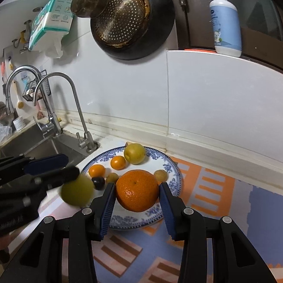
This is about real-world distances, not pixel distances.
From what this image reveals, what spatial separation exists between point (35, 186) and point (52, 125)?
0.53 m

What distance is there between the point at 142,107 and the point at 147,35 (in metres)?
0.18

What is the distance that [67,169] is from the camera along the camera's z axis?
0.11m

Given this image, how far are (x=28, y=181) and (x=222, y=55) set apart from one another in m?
0.32

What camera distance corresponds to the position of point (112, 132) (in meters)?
0.43

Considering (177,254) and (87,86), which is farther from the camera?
(87,86)

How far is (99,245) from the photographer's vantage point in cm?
15.5

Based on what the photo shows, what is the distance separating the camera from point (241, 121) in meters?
0.21

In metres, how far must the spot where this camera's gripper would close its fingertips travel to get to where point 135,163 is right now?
0.17

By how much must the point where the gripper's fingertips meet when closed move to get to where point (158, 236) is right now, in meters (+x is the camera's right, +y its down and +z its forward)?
(0.031, 0.100, 0.042)

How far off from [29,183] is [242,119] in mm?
334

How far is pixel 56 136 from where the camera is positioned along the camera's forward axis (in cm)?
52.1

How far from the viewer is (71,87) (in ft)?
1.53

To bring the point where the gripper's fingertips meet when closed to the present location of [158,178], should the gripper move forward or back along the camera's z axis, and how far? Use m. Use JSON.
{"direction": "forward", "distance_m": 0.122}

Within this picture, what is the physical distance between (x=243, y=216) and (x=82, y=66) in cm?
58.5

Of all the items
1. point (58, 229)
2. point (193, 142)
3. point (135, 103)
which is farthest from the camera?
point (135, 103)

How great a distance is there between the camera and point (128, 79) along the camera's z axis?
12.33 inches

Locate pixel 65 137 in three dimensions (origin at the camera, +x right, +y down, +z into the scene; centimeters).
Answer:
(-31.8, -2.2, 49.9)

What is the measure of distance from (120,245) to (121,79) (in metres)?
0.36

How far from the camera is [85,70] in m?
0.37

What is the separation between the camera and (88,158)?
34.8 centimetres

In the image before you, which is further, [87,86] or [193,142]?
[87,86]

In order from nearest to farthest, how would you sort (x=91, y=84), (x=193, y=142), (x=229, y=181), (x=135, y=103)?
(x=229, y=181) → (x=193, y=142) → (x=135, y=103) → (x=91, y=84)

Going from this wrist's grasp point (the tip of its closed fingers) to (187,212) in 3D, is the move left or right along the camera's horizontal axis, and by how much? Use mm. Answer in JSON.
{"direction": "right", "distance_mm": 31}

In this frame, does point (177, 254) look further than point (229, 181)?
No

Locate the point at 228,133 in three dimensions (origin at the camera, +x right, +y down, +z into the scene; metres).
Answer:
(0.186, -0.020, 0.245)

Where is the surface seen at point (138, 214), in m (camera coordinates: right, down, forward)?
(-0.004, 0.119, 0.196)
